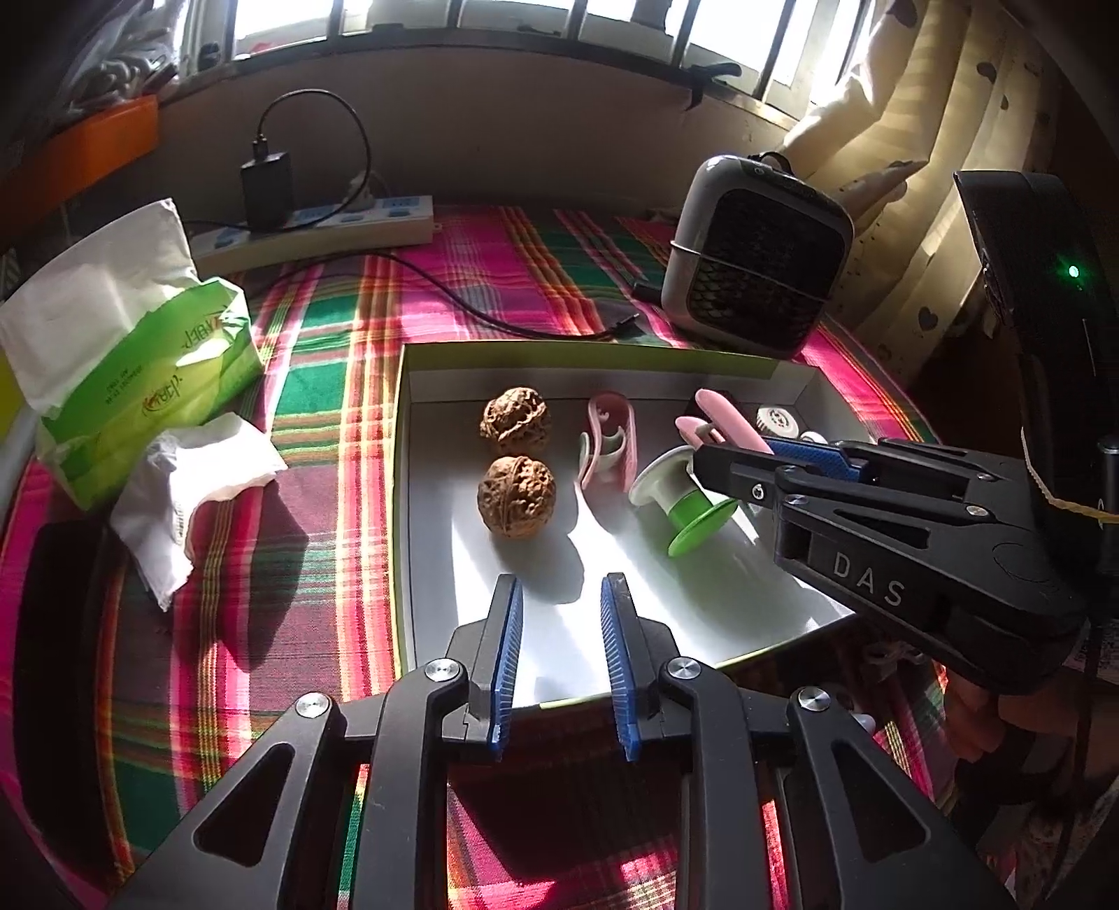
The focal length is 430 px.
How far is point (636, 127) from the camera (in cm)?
39.9
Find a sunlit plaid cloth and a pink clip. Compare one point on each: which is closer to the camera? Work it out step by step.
Sunlit plaid cloth: pixel (281, 611), depth ≈ 12.5 cm
Pink clip: pixel (612, 444), depth ≈ 18.4 cm
Depths: 12.5 < 18.4
Closer: sunlit plaid cloth
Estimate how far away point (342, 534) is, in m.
0.149
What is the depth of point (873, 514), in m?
0.083
